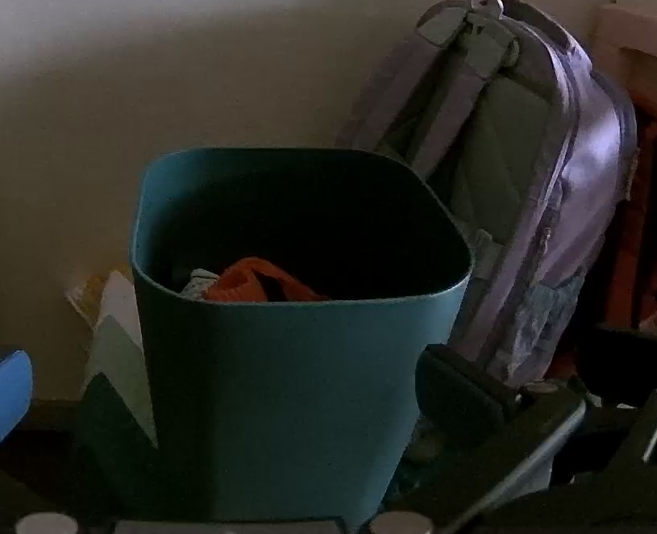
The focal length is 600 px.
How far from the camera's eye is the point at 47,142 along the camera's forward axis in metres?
0.696

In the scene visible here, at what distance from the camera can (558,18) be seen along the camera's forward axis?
0.736 m

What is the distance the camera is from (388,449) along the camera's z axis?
1.412 ft

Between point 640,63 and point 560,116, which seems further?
point 640,63

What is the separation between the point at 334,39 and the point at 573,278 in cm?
39.2

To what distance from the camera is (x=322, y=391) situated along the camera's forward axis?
14.35 inches

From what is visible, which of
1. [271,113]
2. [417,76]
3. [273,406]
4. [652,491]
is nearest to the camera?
[652,491]

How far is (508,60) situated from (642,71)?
11.43 inches

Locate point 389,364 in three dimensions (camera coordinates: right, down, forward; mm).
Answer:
(38, 59, 365)

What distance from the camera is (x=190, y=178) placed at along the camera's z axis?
0.486 meters

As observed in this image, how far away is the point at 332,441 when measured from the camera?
0.403 metres

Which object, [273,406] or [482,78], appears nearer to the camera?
[273,406]

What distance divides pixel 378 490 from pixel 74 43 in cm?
58.2

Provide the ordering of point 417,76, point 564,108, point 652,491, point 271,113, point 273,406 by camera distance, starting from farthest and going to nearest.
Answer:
1. point 271,113
2. point 417,76
3. point 564,108
4. point 273,406
5. point 652,491

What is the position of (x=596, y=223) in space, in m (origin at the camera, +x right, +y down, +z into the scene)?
(0.274, -0.037, 0.571)

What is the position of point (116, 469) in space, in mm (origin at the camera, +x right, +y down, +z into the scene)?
(-193, 197, 529)

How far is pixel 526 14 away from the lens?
1.823 feet

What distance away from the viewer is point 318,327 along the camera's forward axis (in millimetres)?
330

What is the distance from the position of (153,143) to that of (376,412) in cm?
48.8

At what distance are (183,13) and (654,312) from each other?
644 mm

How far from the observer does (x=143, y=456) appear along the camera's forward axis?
1.799 feet

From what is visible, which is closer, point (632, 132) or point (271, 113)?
point (632, 132)

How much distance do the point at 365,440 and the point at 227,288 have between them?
0.516 feet
